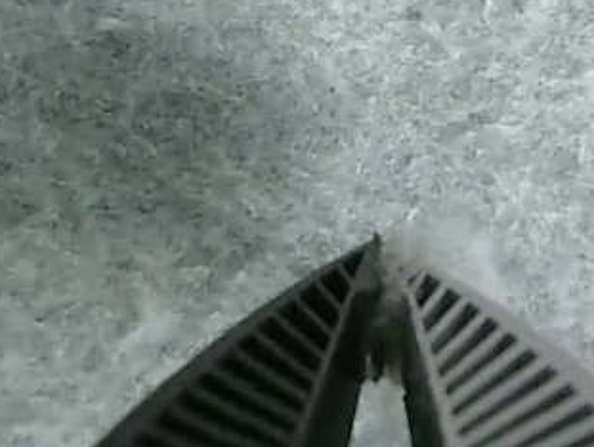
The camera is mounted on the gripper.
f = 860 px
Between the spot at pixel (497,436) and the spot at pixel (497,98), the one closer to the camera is the spot at pixel (497,436).
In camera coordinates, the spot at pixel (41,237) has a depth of 7in.
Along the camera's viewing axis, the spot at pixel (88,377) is 7in out.
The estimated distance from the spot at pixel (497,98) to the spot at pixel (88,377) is 4in.
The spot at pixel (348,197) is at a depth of 7in.
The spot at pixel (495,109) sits 7in from the camera.
